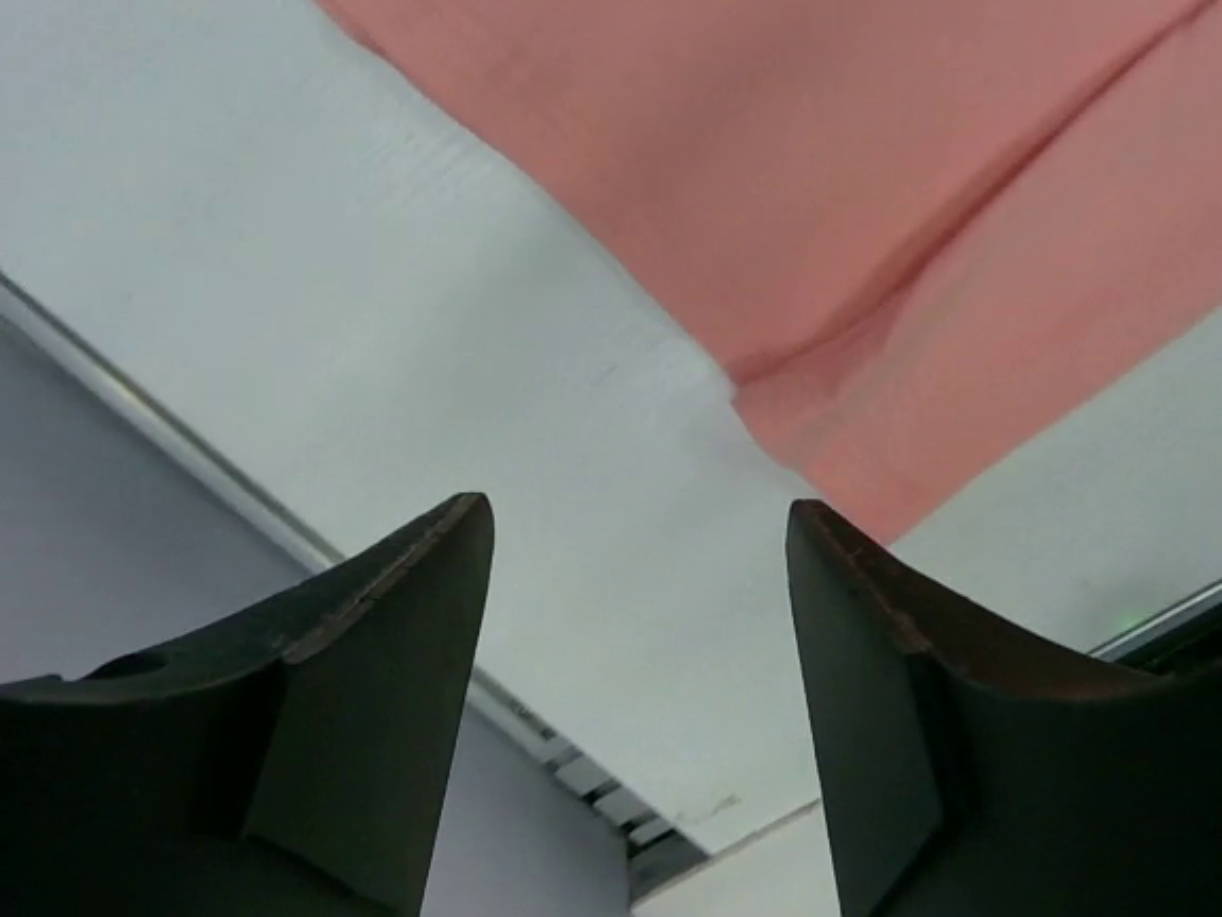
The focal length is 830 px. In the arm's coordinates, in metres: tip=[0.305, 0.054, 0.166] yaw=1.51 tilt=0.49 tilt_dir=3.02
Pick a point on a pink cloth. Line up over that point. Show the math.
Pink cloth: at (936, 158)
Going straight down, the gripper lands at: (643, 300)
Error right in the picture ≈ 0.096 m
Error up in the picture ≈ 0.049 m
Picture right, in the arm's axes = (cos(yaw), sin(yaw)) = (cos(1.51), sin(1.51)) = (0.061, 0.998)
Picture up, in the arm's axes = (-sin(yaw), cos(yaw)) = (-0.998, 0.061)
Move = error right * picture right + error up * picture up = 0.096 * (0.061, 0.998) + 0.049 * (-0.998, 0.061) = (-0.043, 0.099) m
Target = tip + move = (0.305, 0.054) + (-0.043, 0.099) = (0.262, 0.153) m
Length of the move = sqrt((-0.043)^2 + 0.099^2) = 0.108 m
Lined up before moving (within 0.02 m)? 0.108 >= 0.02, so no
